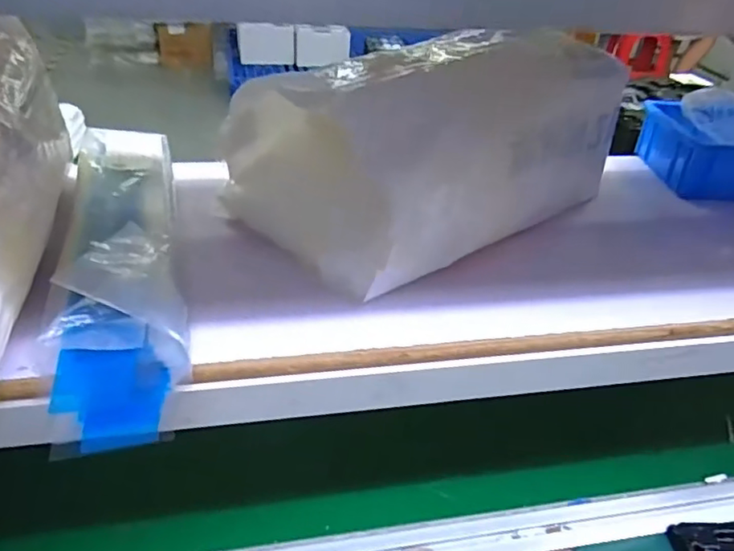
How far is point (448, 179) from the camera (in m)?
0.47
